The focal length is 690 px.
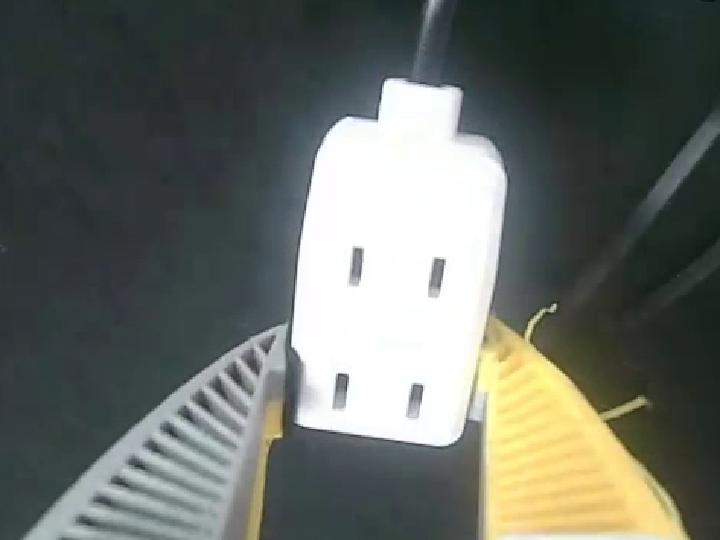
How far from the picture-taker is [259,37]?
182mm

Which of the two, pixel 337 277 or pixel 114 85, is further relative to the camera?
pixel 114 85

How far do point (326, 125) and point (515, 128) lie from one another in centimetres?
5.1

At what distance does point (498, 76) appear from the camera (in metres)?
0.175

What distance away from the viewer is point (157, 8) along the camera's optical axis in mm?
184

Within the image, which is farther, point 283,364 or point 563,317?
point 563,317

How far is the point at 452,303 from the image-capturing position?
11.8 cm

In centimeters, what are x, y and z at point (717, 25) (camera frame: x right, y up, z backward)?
(8.6, 5.9, -16.3)

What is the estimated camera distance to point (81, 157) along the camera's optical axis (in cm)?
20.3

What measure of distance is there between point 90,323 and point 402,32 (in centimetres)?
13.4

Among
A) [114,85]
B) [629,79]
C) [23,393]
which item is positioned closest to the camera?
[629,79]

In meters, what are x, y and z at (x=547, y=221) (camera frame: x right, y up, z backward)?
(0.051, 0.013, -0.187)

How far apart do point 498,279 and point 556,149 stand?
0.040 m

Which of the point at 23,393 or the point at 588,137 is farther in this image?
the point at 23,393

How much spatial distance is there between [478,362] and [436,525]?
0.134 m

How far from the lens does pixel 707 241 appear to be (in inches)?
7.18

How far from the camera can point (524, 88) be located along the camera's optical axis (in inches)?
6.90

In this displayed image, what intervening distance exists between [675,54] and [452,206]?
9.2cm

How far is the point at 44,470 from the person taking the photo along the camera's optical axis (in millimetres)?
253

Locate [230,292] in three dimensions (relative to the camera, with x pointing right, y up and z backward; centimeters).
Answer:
(-3.9, -0.7, -21.3)

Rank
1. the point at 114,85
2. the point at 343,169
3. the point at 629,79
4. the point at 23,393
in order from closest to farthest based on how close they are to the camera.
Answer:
the point at 343,169 < the point at 629,79 < the point at 114,85 < the point at 23,393

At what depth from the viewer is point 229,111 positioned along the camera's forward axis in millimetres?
191

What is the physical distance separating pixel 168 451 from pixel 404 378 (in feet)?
0.143
